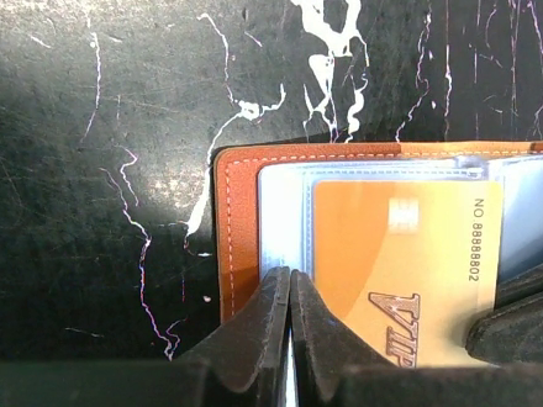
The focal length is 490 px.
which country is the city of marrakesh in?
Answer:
marrakesh is in morocco.
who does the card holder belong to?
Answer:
can't tell from the photo
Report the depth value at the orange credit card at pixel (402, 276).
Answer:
About 14.4cm
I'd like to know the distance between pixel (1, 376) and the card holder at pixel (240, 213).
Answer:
About 10.9cm
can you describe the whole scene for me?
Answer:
a brown holder with light stitching lies on a black surface covered in white, crack-like streaks. an orange-gold card sits inside it behind a clear sleeve, and dark gripper fingers reach in from the bottom and right edges.
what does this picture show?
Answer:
it shows a gold-coloured card in a brown stitched holder on a black marble-look surface, with parts of a dark gripper in view.
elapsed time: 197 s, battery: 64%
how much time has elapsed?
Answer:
197 s
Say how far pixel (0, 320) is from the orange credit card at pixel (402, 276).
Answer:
About 10.9cm
